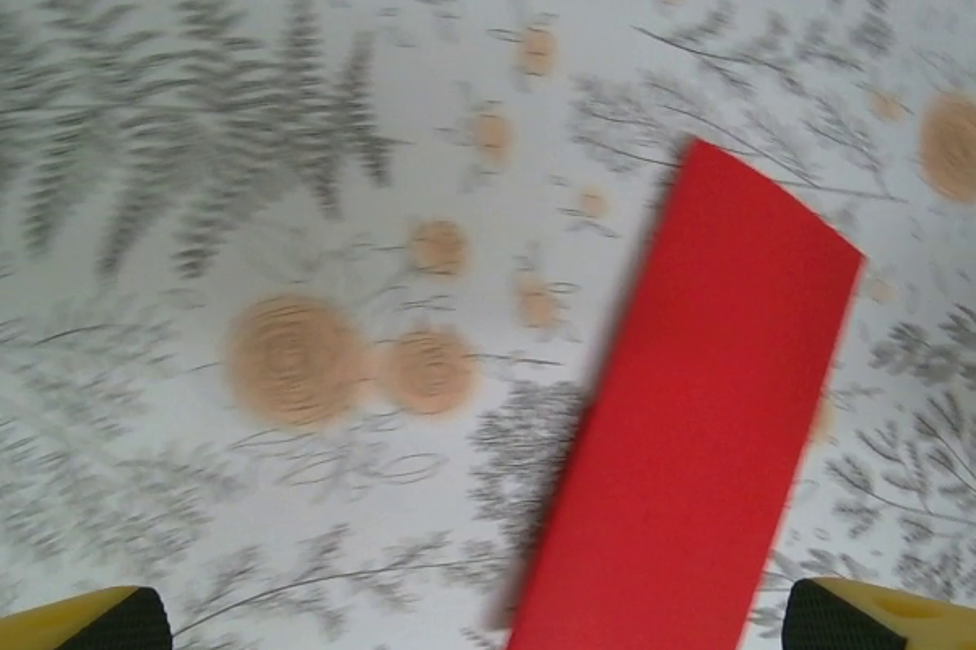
From the wrist camera, does the flower-printed table cover at pixel x=432, y=168 show up left or right of the gripper? Tell me briefly.
Hmm, left.
From the wrist camera, does the red paper at pixel x=674, y=488 show up left or right of the gripper? Tell me briefly.
Hmm, right.
What distance separates the red paper at pixel x=674, y=488 from the camera? (in cm) A rough figure will do. Tell me briefly.
Approximately 23 cm.
